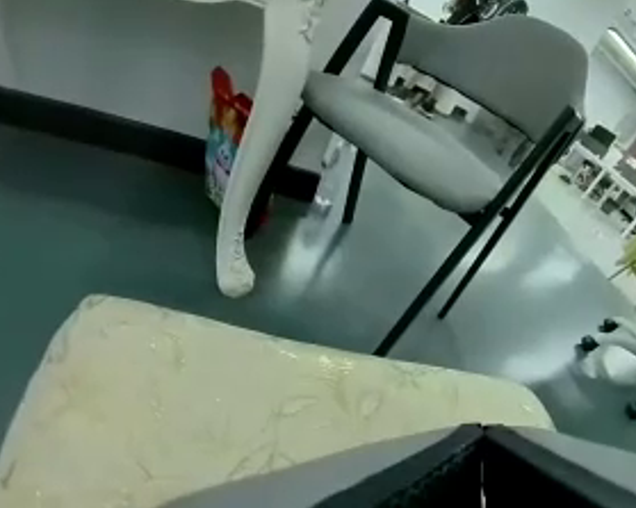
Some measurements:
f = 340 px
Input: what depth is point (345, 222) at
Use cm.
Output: 113.1 cm
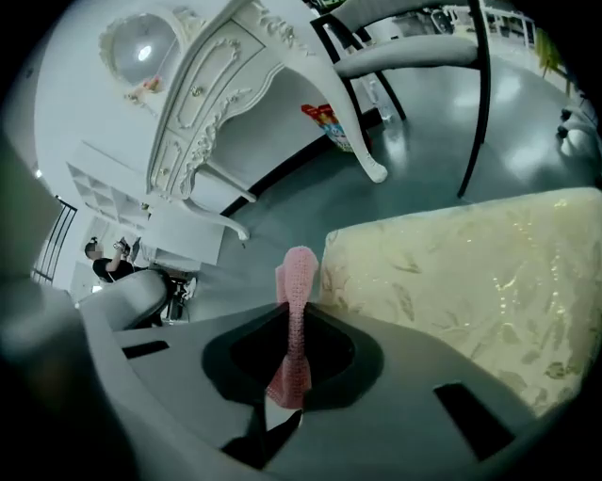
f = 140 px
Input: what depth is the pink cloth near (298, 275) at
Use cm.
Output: 10.3 cm
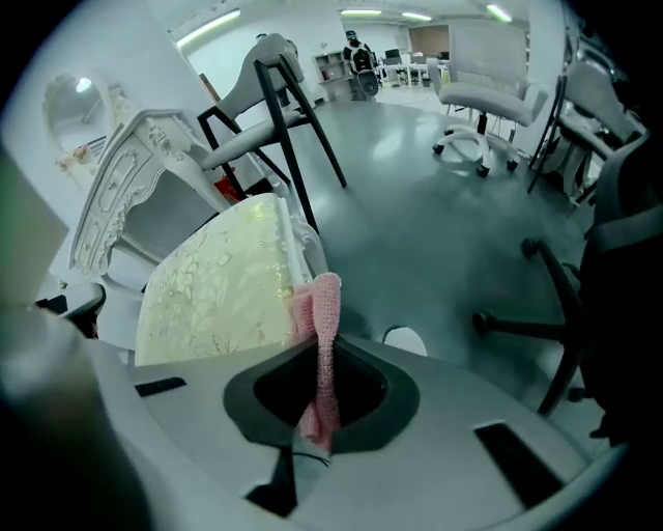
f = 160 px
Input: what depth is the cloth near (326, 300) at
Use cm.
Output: 10.3 cm
